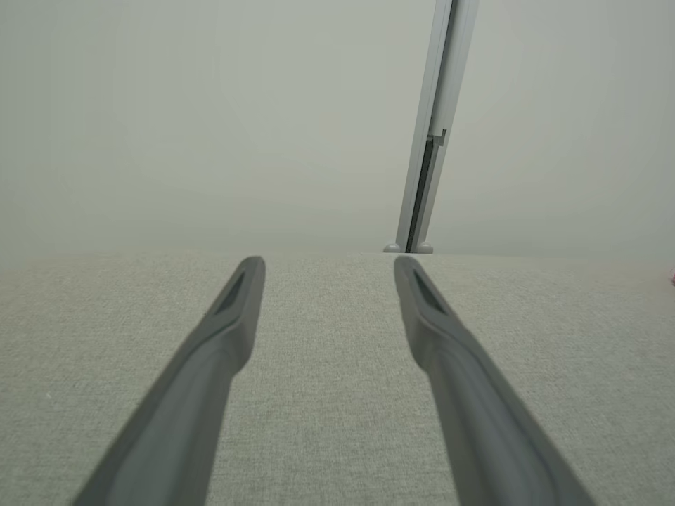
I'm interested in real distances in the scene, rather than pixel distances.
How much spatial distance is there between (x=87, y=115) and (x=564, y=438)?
893mm

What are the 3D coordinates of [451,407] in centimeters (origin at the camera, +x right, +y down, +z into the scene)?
(2.2, 3.0, 6.4)

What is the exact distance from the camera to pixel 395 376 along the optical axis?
26.8 cm

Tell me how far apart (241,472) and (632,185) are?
3.485 ft

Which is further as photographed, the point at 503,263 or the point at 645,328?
the point at 503,263

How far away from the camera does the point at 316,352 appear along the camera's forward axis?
0.943ft

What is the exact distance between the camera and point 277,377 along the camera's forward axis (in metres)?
0.261

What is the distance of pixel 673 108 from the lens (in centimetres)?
74.3

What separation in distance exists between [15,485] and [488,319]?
1.257 ft

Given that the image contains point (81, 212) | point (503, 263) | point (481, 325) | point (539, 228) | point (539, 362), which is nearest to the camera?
point (539, 362)

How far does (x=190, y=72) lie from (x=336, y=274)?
52.1 cm

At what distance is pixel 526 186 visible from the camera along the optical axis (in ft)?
2.676

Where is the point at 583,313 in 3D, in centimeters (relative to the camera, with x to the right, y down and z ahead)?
(27.9, 6.8, 37.4)

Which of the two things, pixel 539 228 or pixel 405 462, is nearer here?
pixel 405 462

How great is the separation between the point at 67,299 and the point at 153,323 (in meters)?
0.112

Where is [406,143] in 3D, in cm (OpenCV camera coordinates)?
(14.9, -23.8, 74.5)

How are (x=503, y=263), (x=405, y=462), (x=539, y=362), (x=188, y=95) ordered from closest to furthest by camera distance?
(x=405, y=462), (x=539, y=362), (x=503, y=263), (x=188, y=95)

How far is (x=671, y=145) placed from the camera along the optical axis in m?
0.784

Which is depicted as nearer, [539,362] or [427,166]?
[539,362]

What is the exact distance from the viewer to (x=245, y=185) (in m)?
0.764

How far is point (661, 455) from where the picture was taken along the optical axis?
21.9 centimetres

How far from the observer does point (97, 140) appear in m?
0.698

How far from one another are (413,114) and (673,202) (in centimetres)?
75.5
